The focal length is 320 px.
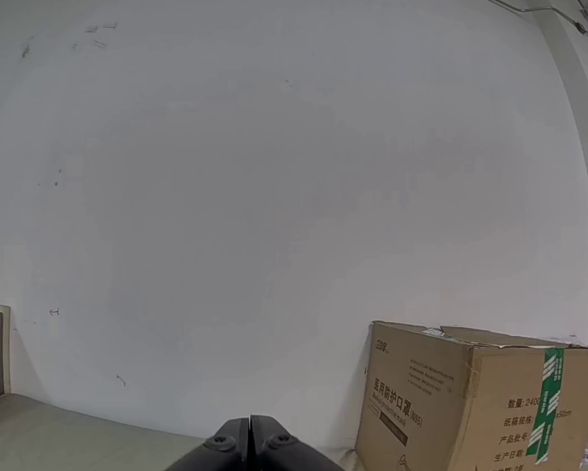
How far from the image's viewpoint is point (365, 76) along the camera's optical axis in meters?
1.369

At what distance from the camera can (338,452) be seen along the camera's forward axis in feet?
3.329

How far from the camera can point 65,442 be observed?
2.314 feet

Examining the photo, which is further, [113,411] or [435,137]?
[435,137]

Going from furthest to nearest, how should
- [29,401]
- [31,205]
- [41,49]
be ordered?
[41,49], [31,205], [29,401]

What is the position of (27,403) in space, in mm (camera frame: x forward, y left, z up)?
(879, 1085, -656)

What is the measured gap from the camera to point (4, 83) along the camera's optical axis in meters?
1.220

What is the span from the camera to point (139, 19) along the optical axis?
4.429ft

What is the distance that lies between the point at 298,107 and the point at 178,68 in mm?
578

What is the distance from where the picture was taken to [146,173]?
1195 mm

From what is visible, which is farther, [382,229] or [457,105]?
[457,105]

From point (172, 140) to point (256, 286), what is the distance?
0.686 meters

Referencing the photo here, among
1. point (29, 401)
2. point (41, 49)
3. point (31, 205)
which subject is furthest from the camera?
point (41, 49)

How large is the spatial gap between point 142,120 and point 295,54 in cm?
73.8

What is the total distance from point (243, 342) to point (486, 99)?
1671mm

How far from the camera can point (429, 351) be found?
2.368 feet

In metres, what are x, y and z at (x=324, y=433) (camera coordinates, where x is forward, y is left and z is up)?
(1.079, -0.137, -0.751)

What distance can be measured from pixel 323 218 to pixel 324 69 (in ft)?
2.300

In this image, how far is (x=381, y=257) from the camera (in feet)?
4.011

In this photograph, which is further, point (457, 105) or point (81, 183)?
point (457, 105)

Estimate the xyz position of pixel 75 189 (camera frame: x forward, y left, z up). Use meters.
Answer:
(1.156, 0.914, 0.226)

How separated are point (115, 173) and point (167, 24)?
33.55 inches

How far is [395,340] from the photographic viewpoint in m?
0.944
